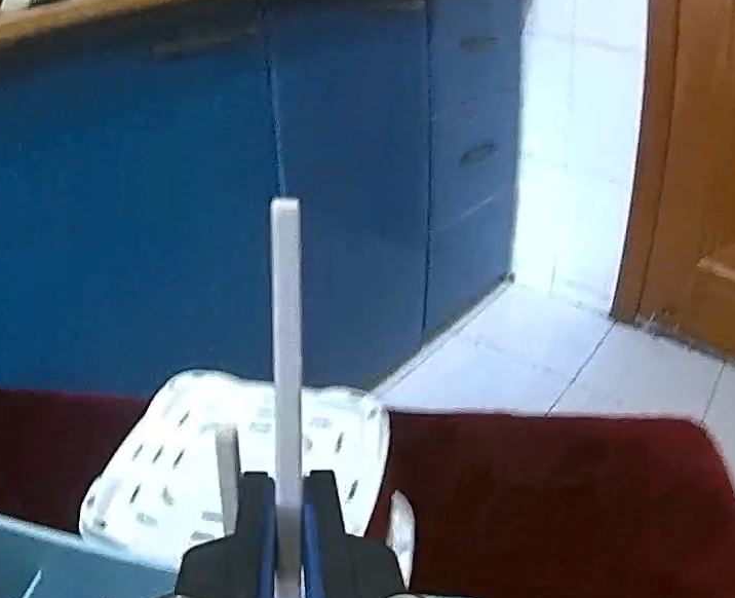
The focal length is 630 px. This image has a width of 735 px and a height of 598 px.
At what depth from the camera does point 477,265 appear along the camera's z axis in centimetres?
148.2

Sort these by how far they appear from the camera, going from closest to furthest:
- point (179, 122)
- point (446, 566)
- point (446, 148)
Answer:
point (446, 566) < point (179, 122) < point (446, 148)

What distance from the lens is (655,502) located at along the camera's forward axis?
0.324 metres

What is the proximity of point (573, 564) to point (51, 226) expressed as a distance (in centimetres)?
59.3

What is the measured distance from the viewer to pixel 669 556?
291 millimetres

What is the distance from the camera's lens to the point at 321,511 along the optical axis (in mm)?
107

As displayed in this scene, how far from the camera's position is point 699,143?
118.6 centimetres

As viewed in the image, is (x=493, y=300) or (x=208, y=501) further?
(x=493, y=300)

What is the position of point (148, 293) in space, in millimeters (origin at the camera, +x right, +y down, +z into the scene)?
(-273, -8, 755)

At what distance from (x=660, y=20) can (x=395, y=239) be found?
0.738 metres

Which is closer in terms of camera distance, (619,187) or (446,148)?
(446,148)

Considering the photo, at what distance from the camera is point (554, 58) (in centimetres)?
131.8

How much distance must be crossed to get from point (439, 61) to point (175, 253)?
632 mm

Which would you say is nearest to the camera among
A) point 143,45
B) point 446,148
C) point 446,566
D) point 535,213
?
point 446,566

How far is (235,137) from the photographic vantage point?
0.786 meters

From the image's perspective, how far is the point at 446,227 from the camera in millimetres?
1300

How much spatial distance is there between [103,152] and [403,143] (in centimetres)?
58.2

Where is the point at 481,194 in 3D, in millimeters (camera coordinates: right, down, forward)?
(259, -233, 1388)

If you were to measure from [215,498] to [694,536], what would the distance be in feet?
0.853

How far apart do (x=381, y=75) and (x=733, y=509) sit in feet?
2.771

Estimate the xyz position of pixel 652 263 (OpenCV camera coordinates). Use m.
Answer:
(0.675, -0.088, 1.380)

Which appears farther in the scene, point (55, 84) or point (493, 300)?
point (493, 300)

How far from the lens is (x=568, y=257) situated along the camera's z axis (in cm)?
153.3
